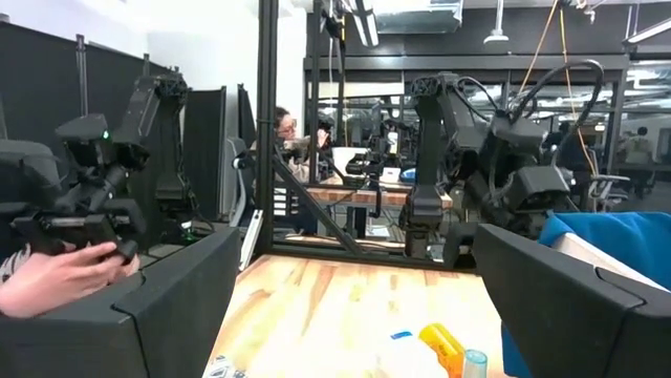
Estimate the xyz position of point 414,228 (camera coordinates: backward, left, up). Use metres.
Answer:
(-0.752, -0.178, -0.087)

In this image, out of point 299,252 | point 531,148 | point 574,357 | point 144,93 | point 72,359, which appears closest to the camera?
point 72,359

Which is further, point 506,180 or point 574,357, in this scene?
point 506,180

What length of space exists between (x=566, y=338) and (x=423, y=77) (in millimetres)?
667

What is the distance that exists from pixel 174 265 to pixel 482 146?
0.422m

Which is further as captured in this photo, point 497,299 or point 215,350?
point 215,350

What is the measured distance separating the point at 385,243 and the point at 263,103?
1.474 ft

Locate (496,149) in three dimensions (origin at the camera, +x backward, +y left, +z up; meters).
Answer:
(-0.405, -0.193, 0.047)

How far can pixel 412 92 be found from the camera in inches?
27.71

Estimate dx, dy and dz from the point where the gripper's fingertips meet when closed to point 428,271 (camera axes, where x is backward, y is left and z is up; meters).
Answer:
(-0.645, -0.198, -0.164)

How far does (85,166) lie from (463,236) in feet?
1.608

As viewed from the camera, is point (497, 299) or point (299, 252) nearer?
point (497, 299)

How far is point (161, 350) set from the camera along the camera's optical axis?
0.068 metres

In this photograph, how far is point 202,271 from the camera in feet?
0.271

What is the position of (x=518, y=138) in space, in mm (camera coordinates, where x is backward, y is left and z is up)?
(-390, -212, 58)

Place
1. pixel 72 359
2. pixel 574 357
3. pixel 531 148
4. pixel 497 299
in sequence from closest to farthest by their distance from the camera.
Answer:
1. pixel 72 359
2. pixel 574 357
3. pixel 497 299
4. pixel 531 148

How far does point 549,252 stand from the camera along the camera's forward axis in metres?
0.083

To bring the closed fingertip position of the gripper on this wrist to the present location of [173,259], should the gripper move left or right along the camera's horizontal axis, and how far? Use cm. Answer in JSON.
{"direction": "left", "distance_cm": 4.9}

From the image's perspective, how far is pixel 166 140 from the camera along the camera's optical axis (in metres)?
0.662

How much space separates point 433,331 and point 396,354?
0.065 m

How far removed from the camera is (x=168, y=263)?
7.9cm

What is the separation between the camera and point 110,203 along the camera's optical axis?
0.436m

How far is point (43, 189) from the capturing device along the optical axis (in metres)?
0.392

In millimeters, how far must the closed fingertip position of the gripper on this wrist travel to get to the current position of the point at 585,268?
57

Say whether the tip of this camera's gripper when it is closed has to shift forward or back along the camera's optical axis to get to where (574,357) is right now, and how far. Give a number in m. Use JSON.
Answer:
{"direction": "back", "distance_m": 0.040}

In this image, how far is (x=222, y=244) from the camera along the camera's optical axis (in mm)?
93

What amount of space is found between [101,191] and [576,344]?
51.4 cm
